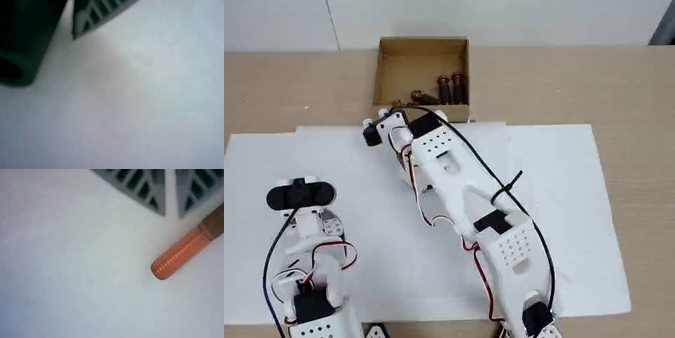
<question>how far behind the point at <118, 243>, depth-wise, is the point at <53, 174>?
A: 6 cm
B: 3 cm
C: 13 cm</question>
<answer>B</answer>
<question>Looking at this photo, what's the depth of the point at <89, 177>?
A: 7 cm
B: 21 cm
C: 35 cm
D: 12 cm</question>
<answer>B</answer>
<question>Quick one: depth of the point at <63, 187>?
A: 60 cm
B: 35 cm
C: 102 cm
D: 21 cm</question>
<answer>D</answer>
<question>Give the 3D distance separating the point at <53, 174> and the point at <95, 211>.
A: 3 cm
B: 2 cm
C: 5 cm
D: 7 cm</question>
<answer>D</answer>
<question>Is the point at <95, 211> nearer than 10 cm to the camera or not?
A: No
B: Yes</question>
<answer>A</answer>
